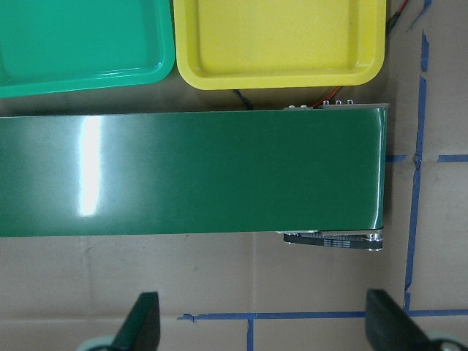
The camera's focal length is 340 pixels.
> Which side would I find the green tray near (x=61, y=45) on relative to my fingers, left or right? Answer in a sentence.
To line up with the green tray near (x=61, y=45), the gripper must shift left.
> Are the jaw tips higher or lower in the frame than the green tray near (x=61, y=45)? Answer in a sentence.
The jaw tips are lower in the frame.
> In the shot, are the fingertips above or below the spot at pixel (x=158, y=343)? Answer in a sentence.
The fingertips appear above the spot at pixel (x=158, y=343) in the shot.
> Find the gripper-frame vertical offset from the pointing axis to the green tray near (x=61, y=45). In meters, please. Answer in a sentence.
For the arm to point straight at the green tray near (x=61, y=45), its up/down shift in the end effector's frame is 0.204 m up.
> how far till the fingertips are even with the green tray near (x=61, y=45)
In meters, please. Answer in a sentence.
The green tray near (x=61, y=45) lies ahead of the gripper tips, along the gripper axis, by 0.312 m.
